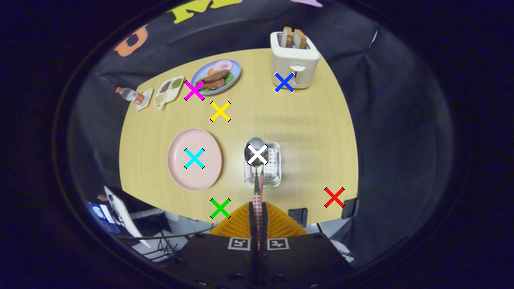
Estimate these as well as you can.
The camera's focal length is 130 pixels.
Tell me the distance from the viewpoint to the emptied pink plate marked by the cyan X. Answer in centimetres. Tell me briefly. 36.4 centimetres.
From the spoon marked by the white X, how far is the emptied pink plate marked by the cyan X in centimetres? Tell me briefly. Around 26.7 centimetres, point to point.
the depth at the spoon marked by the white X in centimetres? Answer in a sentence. It's 18.9 centimetres away.
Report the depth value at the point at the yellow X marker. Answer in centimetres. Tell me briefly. About 39.2 centimetres.
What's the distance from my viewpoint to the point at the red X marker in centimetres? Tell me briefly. Around 32.0 centimetres.
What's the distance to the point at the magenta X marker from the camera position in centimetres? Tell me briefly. About 38.2 centimetres from the camera.
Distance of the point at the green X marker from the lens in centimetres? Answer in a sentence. The depth is 33.9 centimetres.
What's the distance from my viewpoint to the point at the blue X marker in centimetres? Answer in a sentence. It's about 34.5 centimetres away.
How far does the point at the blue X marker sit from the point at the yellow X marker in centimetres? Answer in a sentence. I get 22.8 centimetres.
